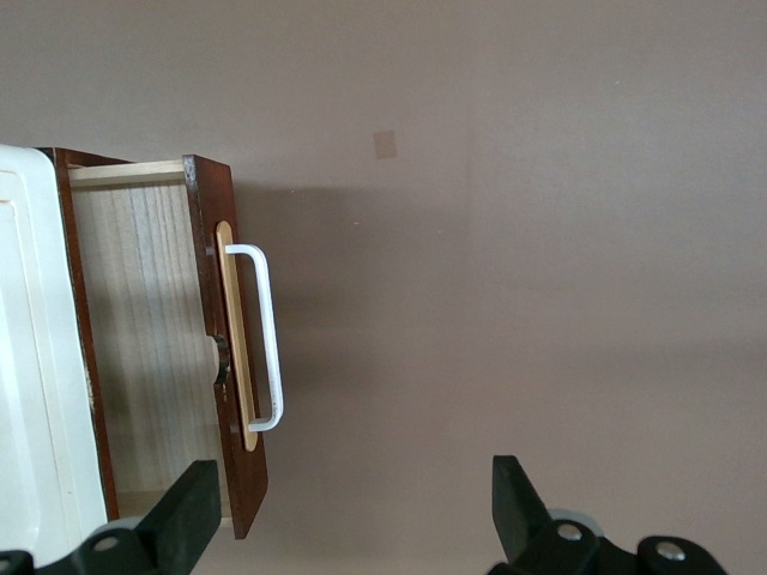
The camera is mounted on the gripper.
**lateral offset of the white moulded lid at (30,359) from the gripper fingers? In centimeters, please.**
23.0 centimeters left or so.

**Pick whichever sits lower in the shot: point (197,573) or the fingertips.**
In the shot, point (197,573) appears lower than the fingertips.

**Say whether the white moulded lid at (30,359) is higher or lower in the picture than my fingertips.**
In the picture, the white moulded lid at (30,359) appears higher than the fingertips.

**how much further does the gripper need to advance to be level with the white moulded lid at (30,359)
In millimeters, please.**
Around 152 millimeters forward.

